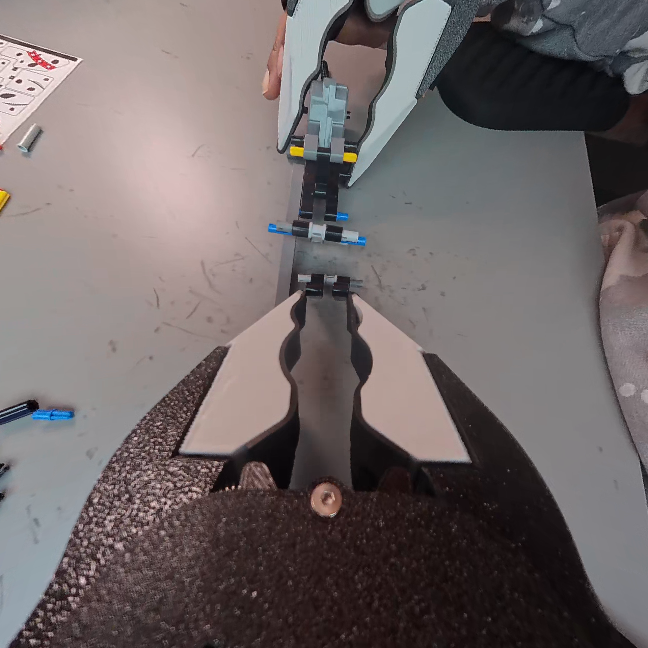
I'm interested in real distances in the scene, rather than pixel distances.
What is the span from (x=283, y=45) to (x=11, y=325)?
0.236 meters

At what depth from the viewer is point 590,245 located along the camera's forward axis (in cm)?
21.0

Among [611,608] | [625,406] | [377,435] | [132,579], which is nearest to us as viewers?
[132,579]

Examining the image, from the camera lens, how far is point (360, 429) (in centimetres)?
7.1

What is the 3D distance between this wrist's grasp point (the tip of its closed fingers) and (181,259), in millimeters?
102

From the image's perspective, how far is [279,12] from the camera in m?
0.275

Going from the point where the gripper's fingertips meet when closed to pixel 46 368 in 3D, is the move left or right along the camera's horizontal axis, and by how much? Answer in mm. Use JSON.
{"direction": "left", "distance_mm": 153}

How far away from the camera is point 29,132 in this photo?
196 mm

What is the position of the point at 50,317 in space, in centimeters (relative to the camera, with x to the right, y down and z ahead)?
(-16.0, -0.4, 15.9)

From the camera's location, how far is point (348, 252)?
0.191 m

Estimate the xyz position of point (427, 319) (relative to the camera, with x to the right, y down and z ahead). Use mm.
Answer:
(68, -3, 179)

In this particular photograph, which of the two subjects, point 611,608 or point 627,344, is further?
point 627,344

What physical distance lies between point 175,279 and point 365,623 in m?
0.183

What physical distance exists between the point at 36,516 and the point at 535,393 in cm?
27.3

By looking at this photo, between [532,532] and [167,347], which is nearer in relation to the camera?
[532,532]

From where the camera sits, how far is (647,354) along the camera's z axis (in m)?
0.163

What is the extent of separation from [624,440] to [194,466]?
23.5cm

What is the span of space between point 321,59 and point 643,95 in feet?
1.699

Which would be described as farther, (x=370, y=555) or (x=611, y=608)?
(x=611, y=608)

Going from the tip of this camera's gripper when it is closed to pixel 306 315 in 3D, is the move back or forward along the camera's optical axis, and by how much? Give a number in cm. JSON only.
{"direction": "forward", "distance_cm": 2.1}

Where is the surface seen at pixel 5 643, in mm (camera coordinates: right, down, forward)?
(-133, 134, 114)

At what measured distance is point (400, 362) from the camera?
9.0 cm

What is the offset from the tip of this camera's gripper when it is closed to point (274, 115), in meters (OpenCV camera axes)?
(-0.041, -0.161, 0.076)

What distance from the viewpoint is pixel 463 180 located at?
0.727 feet

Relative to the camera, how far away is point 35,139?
0.200 metres

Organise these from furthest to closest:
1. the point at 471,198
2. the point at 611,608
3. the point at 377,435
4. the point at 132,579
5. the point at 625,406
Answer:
the point at 471,198 > the point at 625,406 > the point at 611,608 > the point at 377,435 > the point at 132,579

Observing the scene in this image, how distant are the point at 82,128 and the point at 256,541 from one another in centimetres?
30.0
